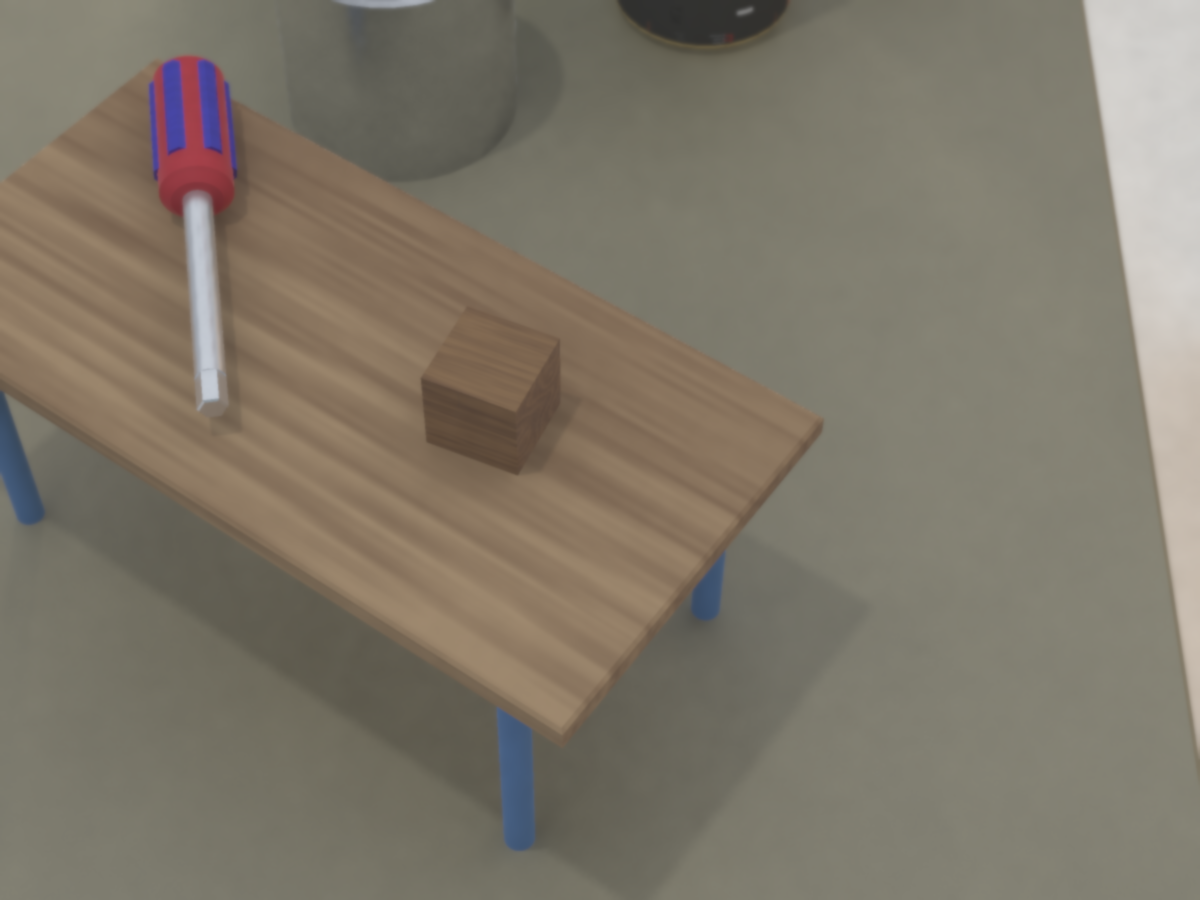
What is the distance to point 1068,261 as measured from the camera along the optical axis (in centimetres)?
69.3

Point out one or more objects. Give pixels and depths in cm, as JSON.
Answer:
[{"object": "block", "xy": [491, 390], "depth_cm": 49.9}]

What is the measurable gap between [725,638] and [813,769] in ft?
0.159

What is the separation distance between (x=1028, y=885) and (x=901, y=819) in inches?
1.49

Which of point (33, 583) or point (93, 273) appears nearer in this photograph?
point (93, 273)

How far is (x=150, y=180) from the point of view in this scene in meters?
0.577

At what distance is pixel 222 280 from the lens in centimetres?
55.4

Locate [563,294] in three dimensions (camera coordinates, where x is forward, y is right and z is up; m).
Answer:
(0.552, -0.010, 0.042)

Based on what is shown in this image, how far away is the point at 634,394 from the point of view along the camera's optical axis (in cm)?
53.2

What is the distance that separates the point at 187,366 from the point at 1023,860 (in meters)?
0.259

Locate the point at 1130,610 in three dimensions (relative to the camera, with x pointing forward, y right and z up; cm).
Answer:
(60.8, 15.6, -4.7)

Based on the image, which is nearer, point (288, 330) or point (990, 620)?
point (288, 330)

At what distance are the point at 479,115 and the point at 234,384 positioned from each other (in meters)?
0.203

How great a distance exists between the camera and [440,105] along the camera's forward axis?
27.09 inches

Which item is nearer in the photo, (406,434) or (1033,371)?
(406,434)

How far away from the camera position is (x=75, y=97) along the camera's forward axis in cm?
73.5

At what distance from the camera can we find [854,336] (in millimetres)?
672

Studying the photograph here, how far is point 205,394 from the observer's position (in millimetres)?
512
